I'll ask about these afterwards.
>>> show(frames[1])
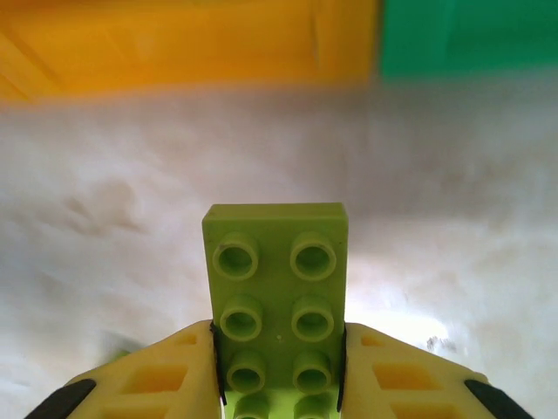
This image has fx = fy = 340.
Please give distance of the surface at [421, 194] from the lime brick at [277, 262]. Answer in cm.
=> About 7.7 cm.
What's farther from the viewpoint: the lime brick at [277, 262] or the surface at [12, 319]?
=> The surface at [12, 319].
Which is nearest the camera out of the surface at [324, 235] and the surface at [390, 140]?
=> The surface at [324, 235].
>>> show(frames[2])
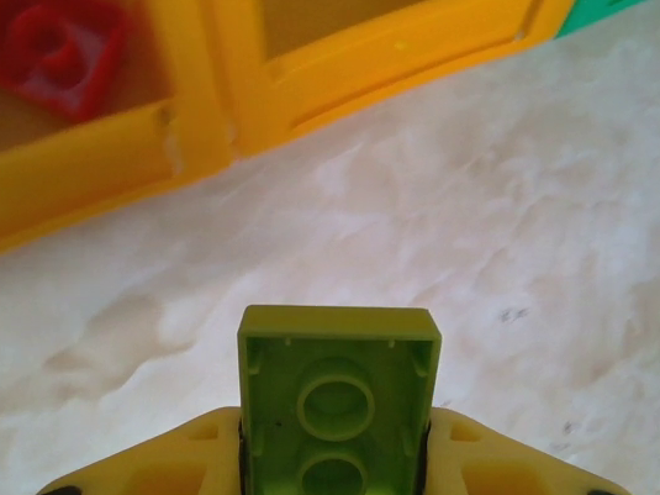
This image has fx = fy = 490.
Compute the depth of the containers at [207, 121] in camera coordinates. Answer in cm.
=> About 12.4 cm.
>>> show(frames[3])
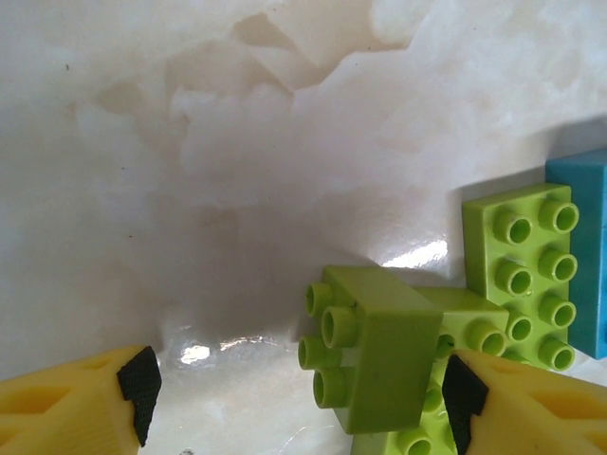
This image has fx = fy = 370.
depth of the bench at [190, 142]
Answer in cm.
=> About 9.2 cm.
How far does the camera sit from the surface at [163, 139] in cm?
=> About 9.1 cm.
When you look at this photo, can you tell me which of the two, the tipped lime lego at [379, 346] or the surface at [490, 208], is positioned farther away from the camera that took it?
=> The surface at [490, 208].
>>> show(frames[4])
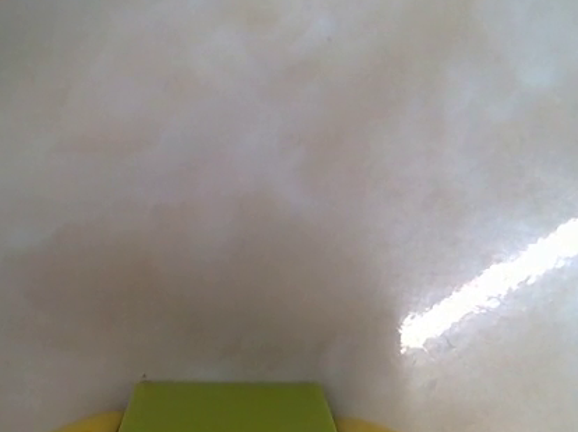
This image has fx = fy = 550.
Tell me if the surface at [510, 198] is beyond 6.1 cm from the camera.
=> Yes.
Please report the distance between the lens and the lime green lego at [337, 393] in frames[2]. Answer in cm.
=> About 7.9 cm.
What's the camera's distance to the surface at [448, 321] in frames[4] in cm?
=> About 9.4 cm.
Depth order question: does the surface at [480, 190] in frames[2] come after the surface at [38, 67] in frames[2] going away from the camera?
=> Yes.
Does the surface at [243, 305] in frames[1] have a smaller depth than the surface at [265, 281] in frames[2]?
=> Yes.
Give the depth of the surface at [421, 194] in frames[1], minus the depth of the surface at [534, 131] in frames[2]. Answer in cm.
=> -7.9 cm.
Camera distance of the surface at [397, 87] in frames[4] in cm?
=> About 8.6 cm.
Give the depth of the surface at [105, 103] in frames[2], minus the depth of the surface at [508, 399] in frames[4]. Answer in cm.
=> 5.3 cm.
